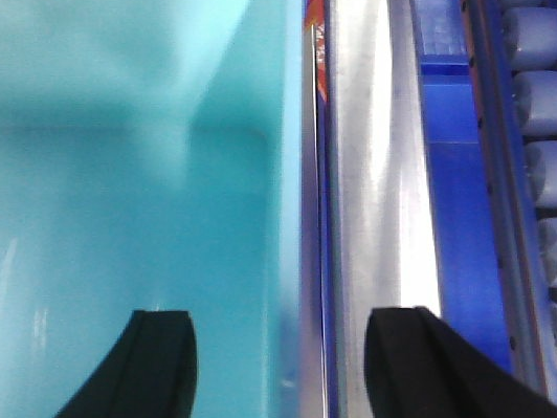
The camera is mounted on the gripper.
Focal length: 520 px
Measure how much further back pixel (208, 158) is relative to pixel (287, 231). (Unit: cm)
Pixel (208, 158) is farther by 9.1 cm.
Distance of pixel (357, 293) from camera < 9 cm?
No.
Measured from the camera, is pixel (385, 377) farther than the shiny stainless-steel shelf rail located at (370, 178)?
No.
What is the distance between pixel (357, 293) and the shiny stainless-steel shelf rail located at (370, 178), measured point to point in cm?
Estimated: 5.2 cm.
